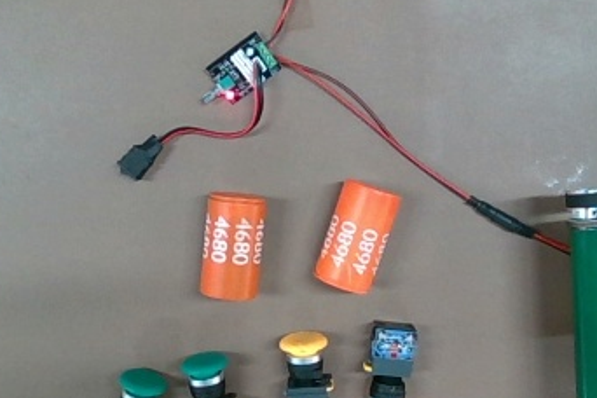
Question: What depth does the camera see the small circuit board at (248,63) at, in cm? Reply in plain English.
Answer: Roughly 52.3 cm.

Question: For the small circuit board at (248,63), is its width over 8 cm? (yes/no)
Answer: no

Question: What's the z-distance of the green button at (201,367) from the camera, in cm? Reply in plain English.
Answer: It's about 54.1 cm away.

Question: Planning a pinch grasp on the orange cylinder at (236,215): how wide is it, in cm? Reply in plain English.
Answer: Maybe 4.4 cm.

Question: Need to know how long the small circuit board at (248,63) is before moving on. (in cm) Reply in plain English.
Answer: Looks like 6.3 cm.

